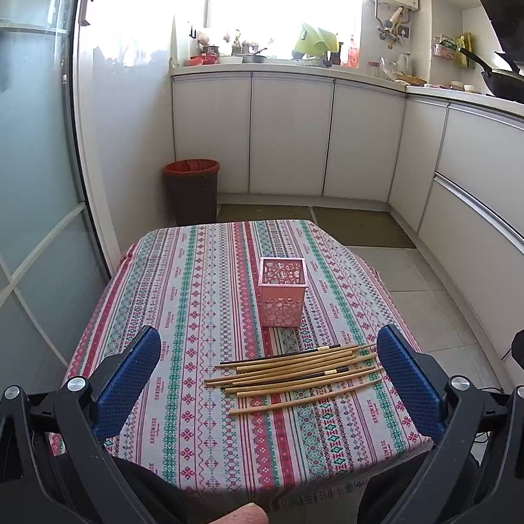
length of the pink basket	0.118 meters.
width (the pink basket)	0.069 meters.
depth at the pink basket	0.407 meters.
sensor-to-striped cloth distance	0.540 meters.
